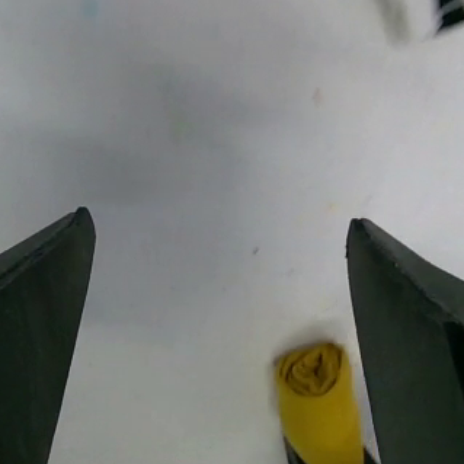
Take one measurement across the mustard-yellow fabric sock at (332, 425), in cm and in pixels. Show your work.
True span ~ 3.8 cm
Endpoints: (284, 434), (359, 421)
Apparent span = sqrt((359 - 284)**2 + (434 - 421)**2) = 76 px
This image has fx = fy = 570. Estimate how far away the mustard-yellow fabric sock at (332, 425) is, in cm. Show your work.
Depth = focal length * true span / apparent span = 570 * 3.8 / 76 = 28.5 cm
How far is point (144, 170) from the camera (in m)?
0.228
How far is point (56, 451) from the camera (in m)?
0.256
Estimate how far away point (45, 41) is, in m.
0.196
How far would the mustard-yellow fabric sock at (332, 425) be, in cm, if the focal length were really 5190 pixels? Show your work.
Depth = focal length * true span / apparent span = 5190 * 3.8 / 76 = 259.5 cm
